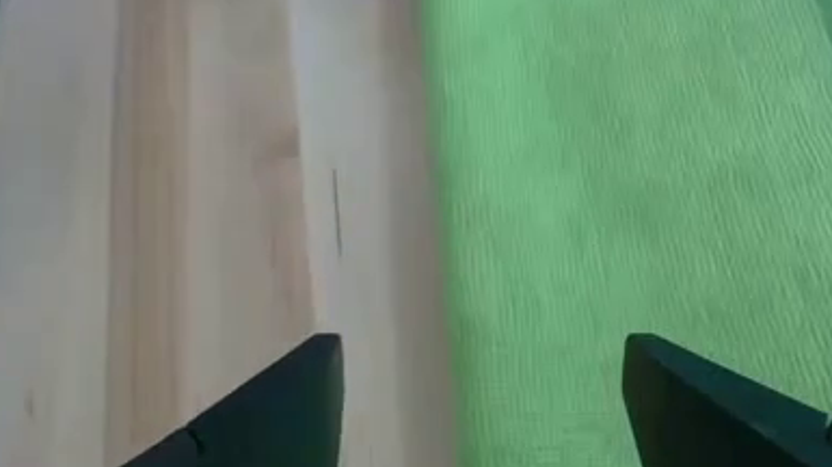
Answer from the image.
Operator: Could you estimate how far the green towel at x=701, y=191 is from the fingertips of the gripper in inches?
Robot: 5.3 inches
